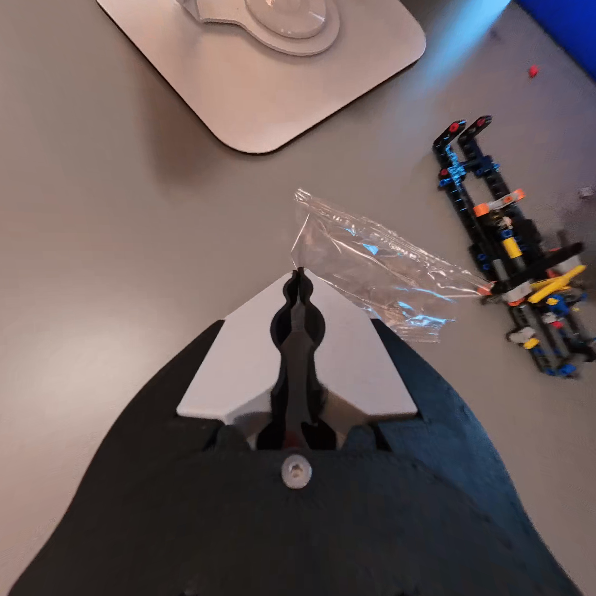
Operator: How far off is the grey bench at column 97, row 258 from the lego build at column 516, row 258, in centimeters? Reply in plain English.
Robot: distance from the lego build at column 516, row 258 to the grey bench at column 97, row 258 is roughly 29 cm
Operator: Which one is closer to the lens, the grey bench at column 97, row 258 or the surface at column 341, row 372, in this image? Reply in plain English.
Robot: When the grey bench at column 97, row 258 and the surface at column 341, row 372 are compared by distance to the camera, the closer is the surface at column 341, row 372.
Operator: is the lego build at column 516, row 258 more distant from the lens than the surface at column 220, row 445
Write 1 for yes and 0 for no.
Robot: 1
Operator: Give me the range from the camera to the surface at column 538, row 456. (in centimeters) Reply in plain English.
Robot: In this image, the depth of the surface at column 538, row 456 is roughly 18 cm.
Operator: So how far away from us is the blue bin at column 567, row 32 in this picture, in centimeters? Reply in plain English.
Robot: From where the picture was taken, the blue bin at column 567, row 32 is about 27 cm away.
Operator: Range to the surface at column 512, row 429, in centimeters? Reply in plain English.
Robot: From the viewpoint of this photo, the surface at column 512, row 429 is 18 cm away.
